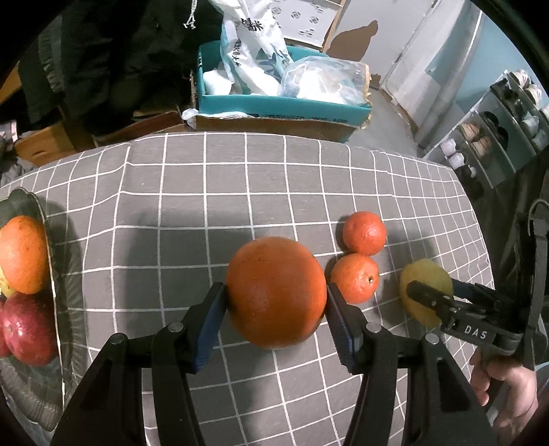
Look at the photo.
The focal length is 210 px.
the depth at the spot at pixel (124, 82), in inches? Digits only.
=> 12.2
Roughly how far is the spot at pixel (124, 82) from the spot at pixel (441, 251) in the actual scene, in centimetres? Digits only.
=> 73.6
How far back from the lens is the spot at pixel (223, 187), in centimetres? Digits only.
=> 19.0
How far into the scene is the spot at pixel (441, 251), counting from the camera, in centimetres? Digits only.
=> 25.5
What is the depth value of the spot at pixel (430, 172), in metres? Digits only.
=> 0.295
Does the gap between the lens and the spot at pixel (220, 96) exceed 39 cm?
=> No
